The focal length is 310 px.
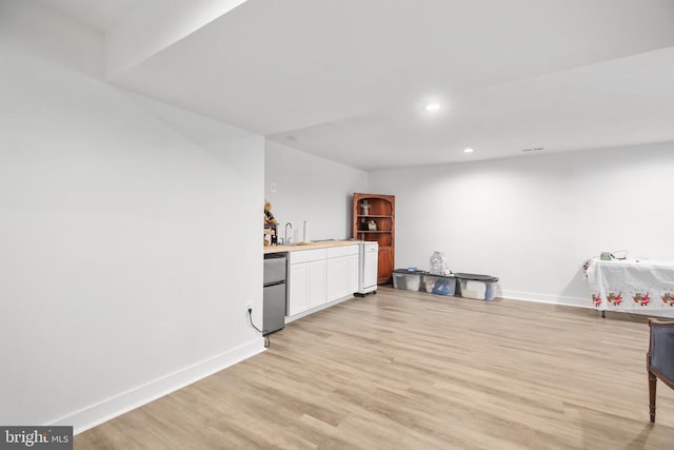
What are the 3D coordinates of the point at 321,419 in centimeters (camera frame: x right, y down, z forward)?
(-10, 126, 203)

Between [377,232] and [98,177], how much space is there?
5.21 meters

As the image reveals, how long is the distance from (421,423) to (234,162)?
253 centimetres

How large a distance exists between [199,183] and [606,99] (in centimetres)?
368

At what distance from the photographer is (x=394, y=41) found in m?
1.53

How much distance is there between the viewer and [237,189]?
2.91 meters

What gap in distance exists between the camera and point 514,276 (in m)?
5.46

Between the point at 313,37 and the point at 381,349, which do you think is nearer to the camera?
the point at 313,37

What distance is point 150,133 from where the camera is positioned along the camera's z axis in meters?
2.27

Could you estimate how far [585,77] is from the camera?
2.41 meters

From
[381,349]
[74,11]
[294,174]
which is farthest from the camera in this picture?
[294,174]

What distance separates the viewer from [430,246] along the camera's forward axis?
628 centimetres

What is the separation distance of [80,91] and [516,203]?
5898 mm

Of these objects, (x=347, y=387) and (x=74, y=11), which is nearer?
(x=74, y=11)

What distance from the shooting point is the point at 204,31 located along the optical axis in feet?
4.88

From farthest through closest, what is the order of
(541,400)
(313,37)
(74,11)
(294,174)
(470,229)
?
1. (470,229)
2. (294,174)
3. (541,400)
4. (74,11)
5. (313,37)

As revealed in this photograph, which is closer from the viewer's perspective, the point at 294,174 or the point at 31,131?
the point at 31,131

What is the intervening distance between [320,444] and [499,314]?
11.9 ft

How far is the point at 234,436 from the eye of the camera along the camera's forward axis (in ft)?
6.11

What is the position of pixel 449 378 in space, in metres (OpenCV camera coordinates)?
(0.93, 1.27, 2.58)

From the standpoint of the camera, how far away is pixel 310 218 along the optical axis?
529 cm

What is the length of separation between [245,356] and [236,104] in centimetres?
224

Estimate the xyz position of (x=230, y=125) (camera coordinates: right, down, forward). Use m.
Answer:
(-0.97, -0.90, 2.84)
